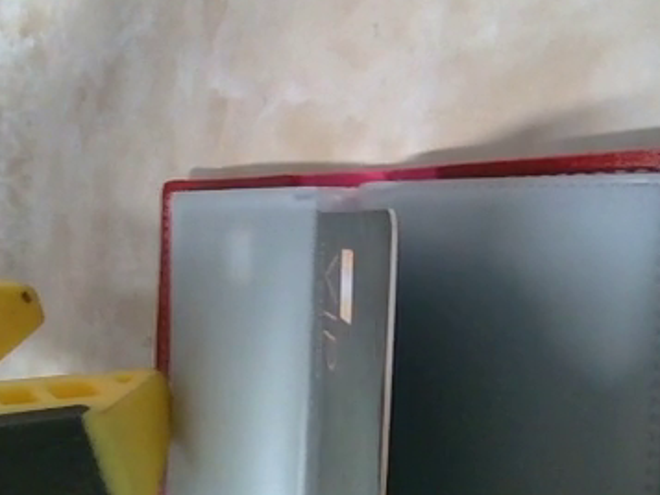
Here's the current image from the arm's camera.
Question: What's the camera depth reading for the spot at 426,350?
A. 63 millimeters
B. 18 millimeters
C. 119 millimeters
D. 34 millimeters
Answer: C. 119 millimeters

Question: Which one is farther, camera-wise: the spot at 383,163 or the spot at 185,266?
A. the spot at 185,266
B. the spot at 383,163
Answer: A. the spot at 185,266

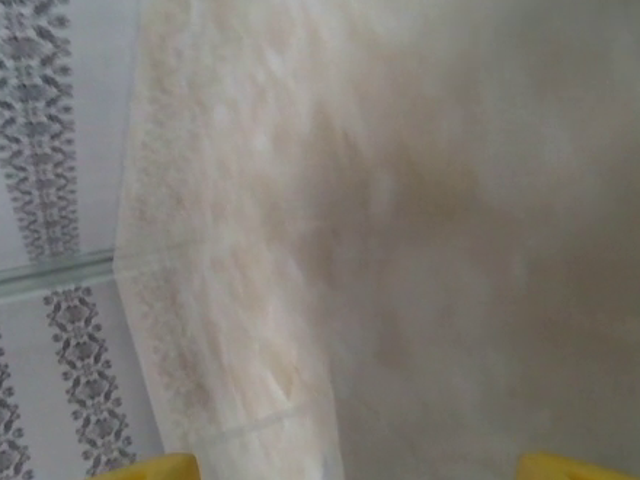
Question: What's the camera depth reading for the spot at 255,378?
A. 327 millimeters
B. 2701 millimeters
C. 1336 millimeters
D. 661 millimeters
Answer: A. 327 millimeters

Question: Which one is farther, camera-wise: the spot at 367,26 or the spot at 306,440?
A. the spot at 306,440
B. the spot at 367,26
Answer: A. the spot at 306,440

